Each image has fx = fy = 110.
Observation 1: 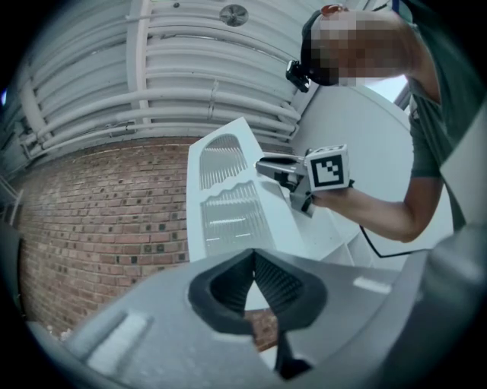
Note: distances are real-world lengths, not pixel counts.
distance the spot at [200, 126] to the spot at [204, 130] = 8.7cm
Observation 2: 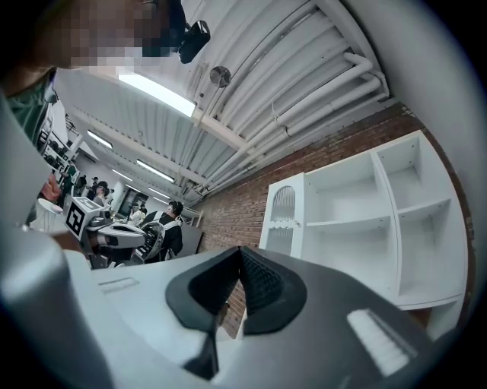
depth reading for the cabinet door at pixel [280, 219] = 68.6cm
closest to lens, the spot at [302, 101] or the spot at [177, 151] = the spot at [302, 101]
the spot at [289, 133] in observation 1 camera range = 128.9cm
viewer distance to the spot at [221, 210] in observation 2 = 225.2cm
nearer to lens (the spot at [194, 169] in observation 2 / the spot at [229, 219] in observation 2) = the spot at [229, 219] in observation 2
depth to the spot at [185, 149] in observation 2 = 227.7cm
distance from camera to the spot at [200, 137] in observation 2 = 187.1cm
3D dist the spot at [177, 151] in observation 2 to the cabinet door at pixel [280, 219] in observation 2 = 265.3cm
